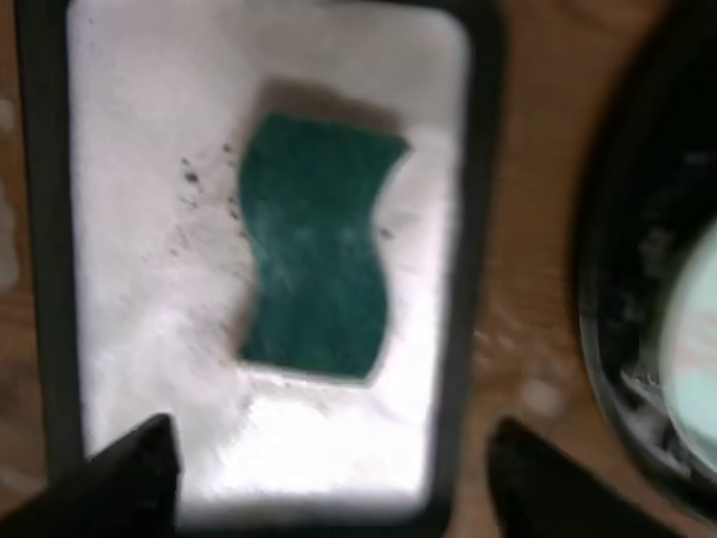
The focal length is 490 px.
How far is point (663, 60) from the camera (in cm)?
23.5
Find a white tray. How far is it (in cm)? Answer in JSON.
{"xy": [153, 301], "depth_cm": 22.2}
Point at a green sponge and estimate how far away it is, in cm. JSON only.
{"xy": [317, 247], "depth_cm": 21.4}
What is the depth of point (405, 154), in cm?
22.3
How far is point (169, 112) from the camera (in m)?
0.21
